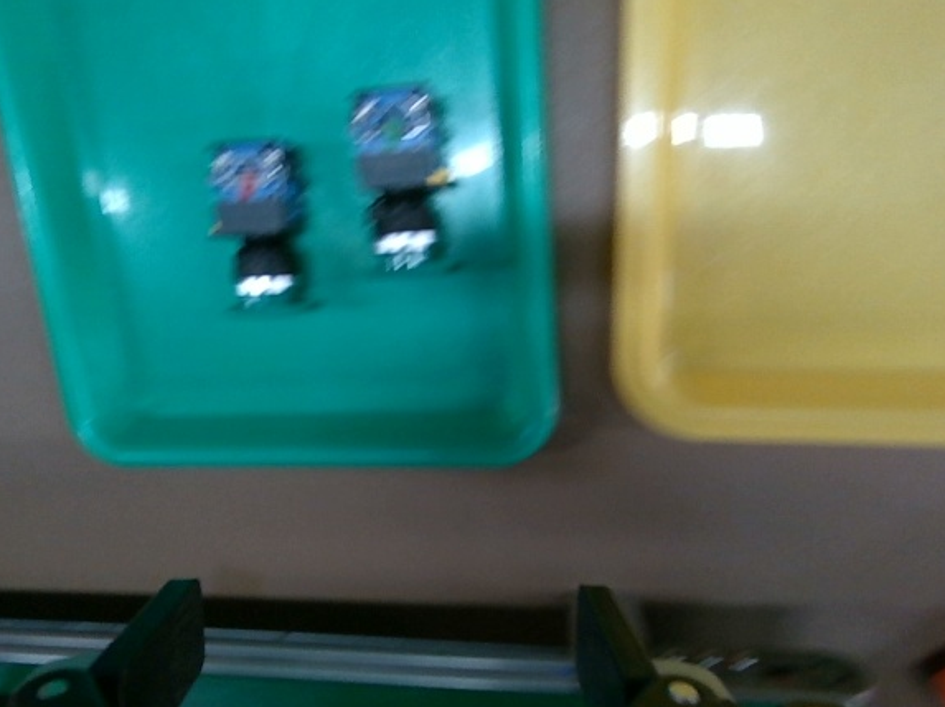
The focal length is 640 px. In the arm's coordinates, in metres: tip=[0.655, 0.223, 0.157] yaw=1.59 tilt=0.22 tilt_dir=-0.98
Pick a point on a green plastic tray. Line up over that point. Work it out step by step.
Green plastic tray: at (124, 70)
Where the gripper would land: (470, 419)
Gap right in the picture ≈ -0.167 m
Gap up in the picture ≈ 0.167 m
Picture right, in the arm's axes = (cos(yaw), sin(yaw)) = (cos(1.59), sin(1.59)) = (-0.019, 1.000)
Picture up, in the arm's axes = (-sin(yaw), cos(yaw)) = (-1.000, -0.019)
Move = gap right × picture right + gap up × picture up = -0.167 × (-0.019, 1.000) + 0.167 × (-1.000, -0.019) = (-0.164, -0.170) m
Target = tip + move = (0.655, 0.223) + (-0.164, -0.170) = (0.491, 0.053) m
Length of the move = √((-0.164)² + (-0.170)²) = 0.236 m
Lined up before the move (within 0.02 m)? 0.236 ≥ 0.02, so no
